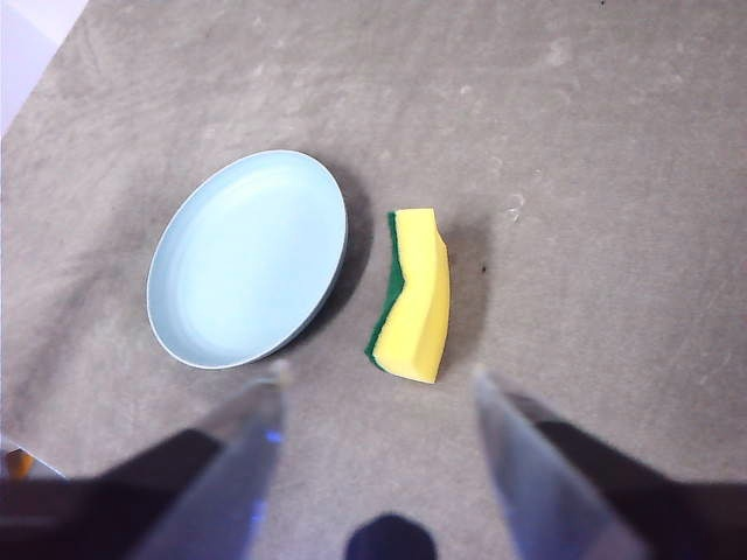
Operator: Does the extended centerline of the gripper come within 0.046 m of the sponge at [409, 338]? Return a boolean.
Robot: False
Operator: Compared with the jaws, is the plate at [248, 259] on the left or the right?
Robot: Left
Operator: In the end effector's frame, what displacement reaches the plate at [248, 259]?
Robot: Left 0.118 m; down 0.080 m; forward 0.325 m
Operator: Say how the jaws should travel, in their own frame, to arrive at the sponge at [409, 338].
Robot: Right 0.016 m; down 0.071 m; forward 0.157 m
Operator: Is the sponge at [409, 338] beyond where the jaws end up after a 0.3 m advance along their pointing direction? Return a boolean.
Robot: False
